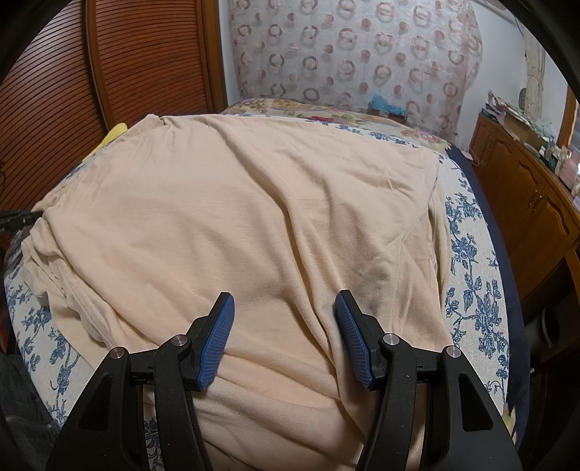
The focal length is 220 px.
Range to the point at (152, 287)?
A: 65 mm
B: 210 mm
C: 117 mm
C
Range to the point at (301, 110)?
A: 2290 mm
B: 1202 mm
B
Range to the point at (448, 97)?
A: 1990 mm
B: 1209 mm
B
Range to the point at (431, 342)?
A: 161 mm
B: 90 mm
B
Range to the point at (341, 86)?
A: 1597 mm
B: 921 mm
A
Range to the point at (368, 281)?
A: 115 mm
B: 186 mm
C: 71 mm
D: 299 mm
A
Compute the norm of the vector from the point at (431, 342) to the point at (368, 281).
A: 27 mm
B: 51 mm
B
